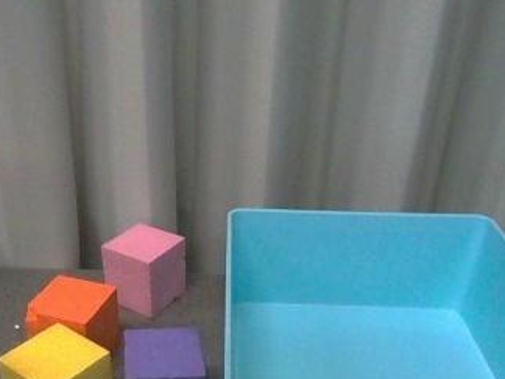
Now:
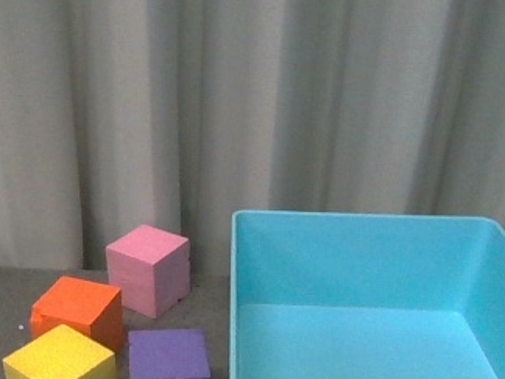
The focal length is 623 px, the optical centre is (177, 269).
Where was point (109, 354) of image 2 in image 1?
[105, 353]
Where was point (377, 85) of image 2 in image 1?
[374, 83]
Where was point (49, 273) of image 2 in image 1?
[45, 272]
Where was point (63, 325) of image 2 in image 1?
[58, 324]
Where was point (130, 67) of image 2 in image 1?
[125, 66]
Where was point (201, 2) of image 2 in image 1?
[197, 0]
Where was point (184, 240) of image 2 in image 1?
[180, 239]
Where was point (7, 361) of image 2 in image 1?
[2, 360]
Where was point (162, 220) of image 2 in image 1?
[158, 219]
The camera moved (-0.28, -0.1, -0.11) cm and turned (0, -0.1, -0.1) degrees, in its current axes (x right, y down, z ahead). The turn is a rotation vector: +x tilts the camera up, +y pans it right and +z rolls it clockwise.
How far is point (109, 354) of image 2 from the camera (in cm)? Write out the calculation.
In image 1: (105, 353)
Lens distortion: small
Without the rotation = (105, 353) rotated by (0, 0.1, 0.1) degrees = (106, 353)
Shift in x = 106 - 109 = -3 px, too small to triangulate
Estimated depth ≈ 45.1 cm
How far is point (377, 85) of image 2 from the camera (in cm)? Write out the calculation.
In image 1: (374, 83)
Lens distortion: small
Without the rotation = (374, 83) rotated by (0, 0.1, 0.1) degrees = (376, 83)
Shift in y = 83 - 85 = -2 px, too small to triangulate
Estimated depth ≈ 61.3 cm
